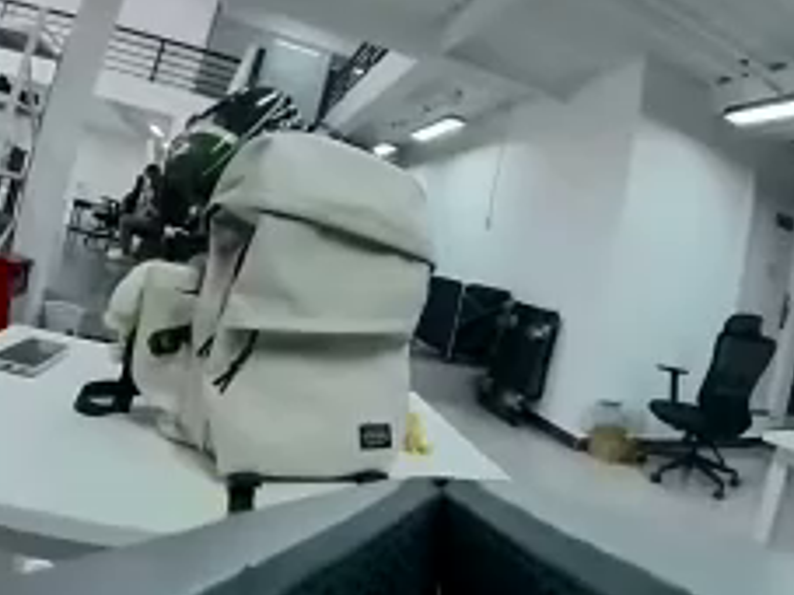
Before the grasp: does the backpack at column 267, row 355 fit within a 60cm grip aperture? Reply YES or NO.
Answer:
YES
